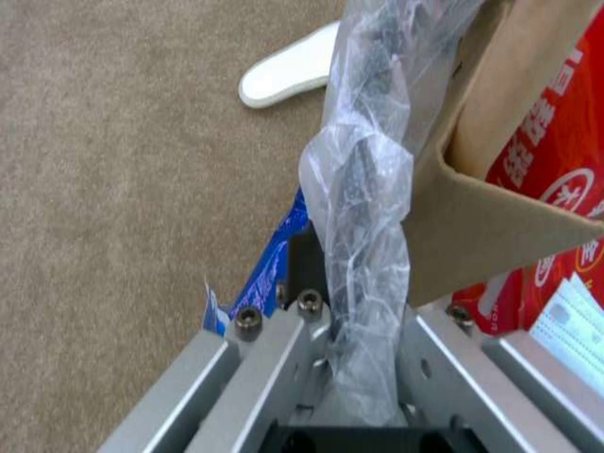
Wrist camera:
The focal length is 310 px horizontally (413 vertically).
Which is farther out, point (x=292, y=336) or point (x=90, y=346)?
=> point (x=90, y=346)
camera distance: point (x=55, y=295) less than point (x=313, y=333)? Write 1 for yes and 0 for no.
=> 0
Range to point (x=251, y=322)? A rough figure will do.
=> about 94 millimeters
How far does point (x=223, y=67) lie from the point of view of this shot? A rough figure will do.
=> about 497 millimeters
